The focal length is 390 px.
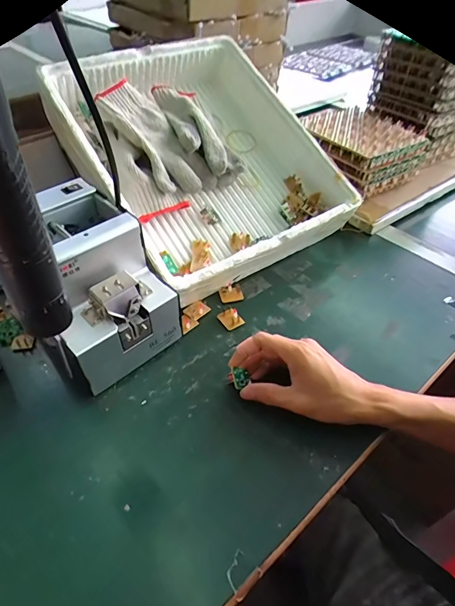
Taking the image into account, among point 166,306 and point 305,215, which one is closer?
point 166,306

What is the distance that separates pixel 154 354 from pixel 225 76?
484 mm

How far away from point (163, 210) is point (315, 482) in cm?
38.1

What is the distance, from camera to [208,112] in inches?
24.30

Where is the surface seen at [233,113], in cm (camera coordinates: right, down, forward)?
(1.0, -32.6, 66.6)

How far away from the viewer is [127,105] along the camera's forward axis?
1.782ft

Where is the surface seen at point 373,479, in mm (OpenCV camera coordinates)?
(397, 479, 1050)

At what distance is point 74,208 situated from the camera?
43.5cm

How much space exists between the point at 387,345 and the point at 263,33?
0.69m

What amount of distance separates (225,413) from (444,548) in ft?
3.14

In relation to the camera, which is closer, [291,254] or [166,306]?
[166,306]

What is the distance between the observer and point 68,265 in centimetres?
36.9

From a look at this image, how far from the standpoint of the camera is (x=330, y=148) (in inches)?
24.73

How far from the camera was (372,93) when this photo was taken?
29.23 inches

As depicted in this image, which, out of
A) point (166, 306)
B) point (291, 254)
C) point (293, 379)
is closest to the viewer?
point (293, 379)

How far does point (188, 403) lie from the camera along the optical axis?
0.42 m

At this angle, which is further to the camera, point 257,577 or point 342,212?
point 342,212

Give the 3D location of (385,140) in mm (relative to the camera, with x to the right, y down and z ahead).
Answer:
(249, -257, 611)

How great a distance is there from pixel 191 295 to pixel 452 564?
96.5 cm

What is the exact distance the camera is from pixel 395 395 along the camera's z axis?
372mm

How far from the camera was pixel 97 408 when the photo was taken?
411mm

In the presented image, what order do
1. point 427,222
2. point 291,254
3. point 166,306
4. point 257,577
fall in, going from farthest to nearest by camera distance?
1. point 427,222
2. point 291,254
3. point 166,306
4. point 257,577

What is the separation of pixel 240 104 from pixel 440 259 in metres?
0.41
